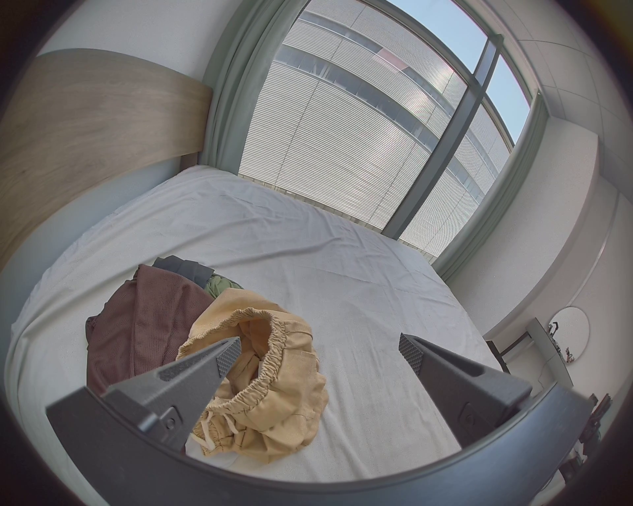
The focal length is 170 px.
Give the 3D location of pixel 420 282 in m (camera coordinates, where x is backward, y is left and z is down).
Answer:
(-0.926, -0.634, 0.175)

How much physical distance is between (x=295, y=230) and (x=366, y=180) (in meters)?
0.831

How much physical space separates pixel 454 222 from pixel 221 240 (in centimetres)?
198.4

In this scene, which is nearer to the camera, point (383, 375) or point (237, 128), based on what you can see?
point (383, 375)

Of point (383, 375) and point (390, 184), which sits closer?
point (383, 375)

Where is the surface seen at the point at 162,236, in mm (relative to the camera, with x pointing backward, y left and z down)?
(-381, 435, -50)

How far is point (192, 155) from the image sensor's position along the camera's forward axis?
2.622ft

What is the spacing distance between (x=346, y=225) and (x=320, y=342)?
863 millimetres

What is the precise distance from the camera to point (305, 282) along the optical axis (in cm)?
51.7

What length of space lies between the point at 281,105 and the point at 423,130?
108.4 cm

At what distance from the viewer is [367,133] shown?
1.027 metres

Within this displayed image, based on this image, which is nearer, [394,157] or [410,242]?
[394,157]

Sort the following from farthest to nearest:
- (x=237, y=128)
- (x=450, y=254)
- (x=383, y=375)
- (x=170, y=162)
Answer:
(x=450, y=254) > (x=237, y=128) > (x=170, y=162) > (x=383, y=375)

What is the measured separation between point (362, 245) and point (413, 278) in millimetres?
374

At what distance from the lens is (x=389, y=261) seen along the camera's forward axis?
952 millimetres

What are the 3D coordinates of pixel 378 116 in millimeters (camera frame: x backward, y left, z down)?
(-954, -445, -970)

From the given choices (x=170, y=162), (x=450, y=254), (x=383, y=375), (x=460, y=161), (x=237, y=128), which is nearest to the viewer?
(x=383, y=375)

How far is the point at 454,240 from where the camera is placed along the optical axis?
1462mm

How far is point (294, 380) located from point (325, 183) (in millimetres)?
1241

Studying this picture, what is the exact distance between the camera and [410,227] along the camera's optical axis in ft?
4.661

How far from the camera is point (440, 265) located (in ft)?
5.125

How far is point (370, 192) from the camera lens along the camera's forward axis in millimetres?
1301

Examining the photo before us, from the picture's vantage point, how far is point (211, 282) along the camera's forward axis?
0.321m
